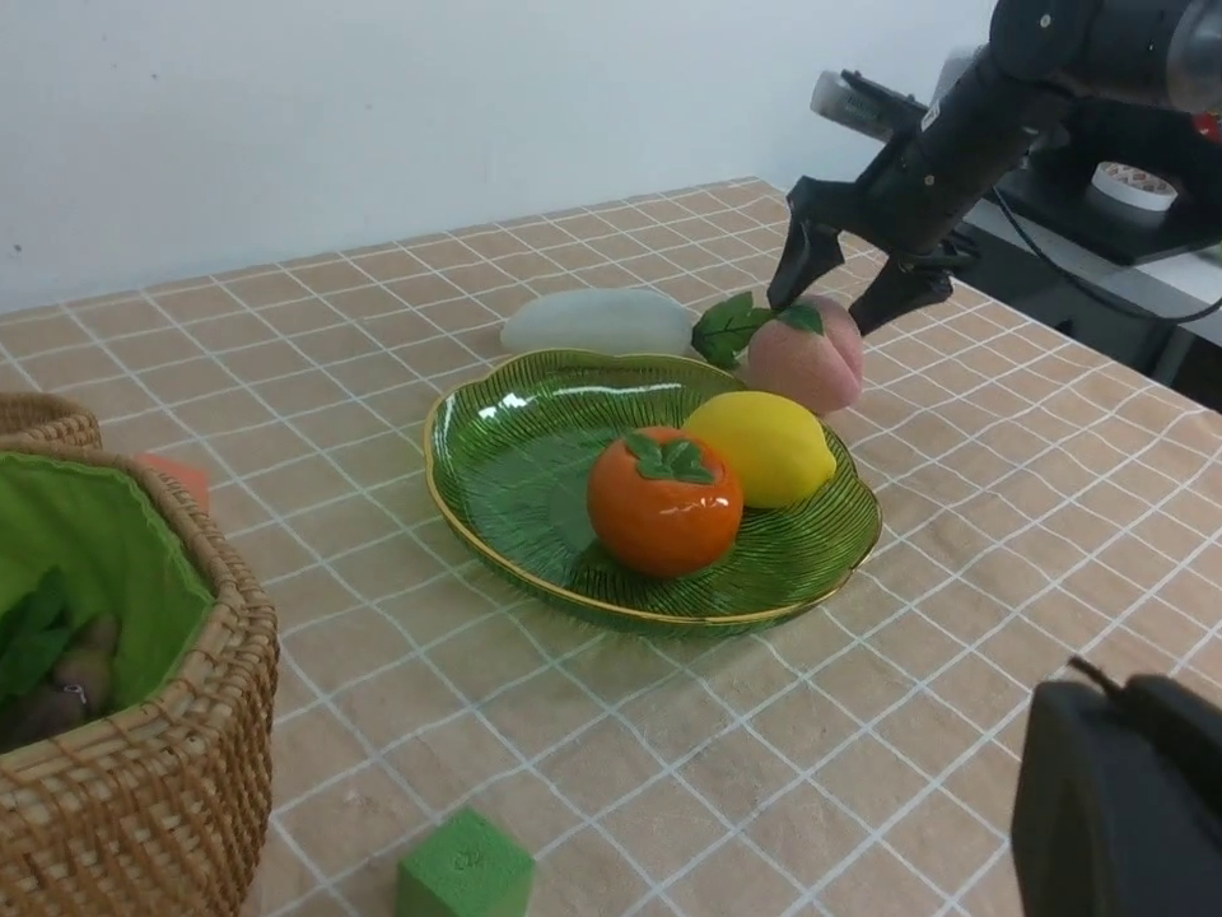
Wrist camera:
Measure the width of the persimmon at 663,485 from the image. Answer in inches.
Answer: 3.1
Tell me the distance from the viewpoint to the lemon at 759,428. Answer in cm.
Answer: 62.8
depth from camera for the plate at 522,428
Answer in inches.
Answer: 26.4
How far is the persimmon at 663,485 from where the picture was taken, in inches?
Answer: 22.2
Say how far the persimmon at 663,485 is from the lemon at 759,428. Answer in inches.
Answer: 3.5
